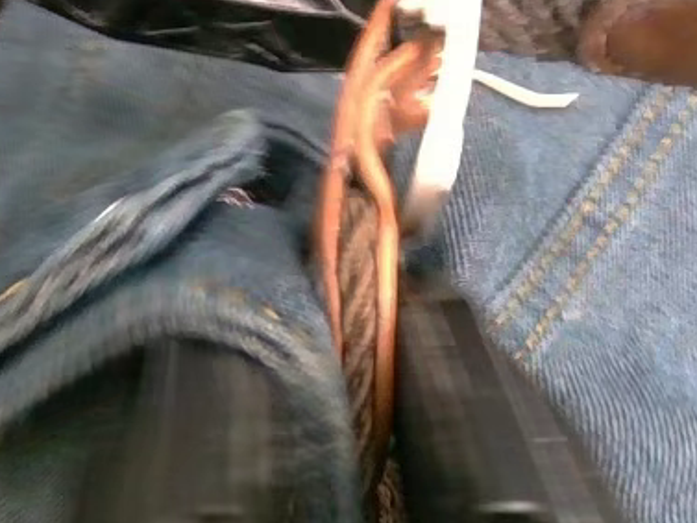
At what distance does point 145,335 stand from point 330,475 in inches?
0.83

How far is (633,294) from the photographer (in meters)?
0.152

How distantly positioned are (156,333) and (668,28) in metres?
0.071

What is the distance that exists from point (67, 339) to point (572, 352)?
103mm

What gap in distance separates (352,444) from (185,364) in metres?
0.017

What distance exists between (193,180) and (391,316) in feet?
0.093

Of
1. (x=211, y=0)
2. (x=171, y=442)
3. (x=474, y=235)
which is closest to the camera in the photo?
(x=171, y=442)

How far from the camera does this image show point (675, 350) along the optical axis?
148mm

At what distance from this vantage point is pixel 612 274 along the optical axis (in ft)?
0.503

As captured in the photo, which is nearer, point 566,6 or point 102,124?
point 566,6

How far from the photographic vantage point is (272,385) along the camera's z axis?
6.4 cm

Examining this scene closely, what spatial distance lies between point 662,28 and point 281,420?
0.067 m

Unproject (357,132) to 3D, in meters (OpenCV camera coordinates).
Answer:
(0.001, -0.014, 0.080)

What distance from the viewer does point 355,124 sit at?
8.1 cm

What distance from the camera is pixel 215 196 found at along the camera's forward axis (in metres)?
0.083

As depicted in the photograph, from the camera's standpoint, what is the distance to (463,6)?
0.081 meters

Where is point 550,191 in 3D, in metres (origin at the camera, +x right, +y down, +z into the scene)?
(0.042, -0.015, 0.159)

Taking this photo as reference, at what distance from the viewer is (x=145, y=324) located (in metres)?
0.067

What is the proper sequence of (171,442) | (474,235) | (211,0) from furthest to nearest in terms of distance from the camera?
(474,235) > (211,0) > (171,442)

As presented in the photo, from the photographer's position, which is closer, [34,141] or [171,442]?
[171,442]

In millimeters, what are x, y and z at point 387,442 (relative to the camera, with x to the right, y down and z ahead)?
(4, 17, 72)

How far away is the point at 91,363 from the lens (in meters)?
0.070

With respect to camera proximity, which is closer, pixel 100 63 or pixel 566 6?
pixel 566 6
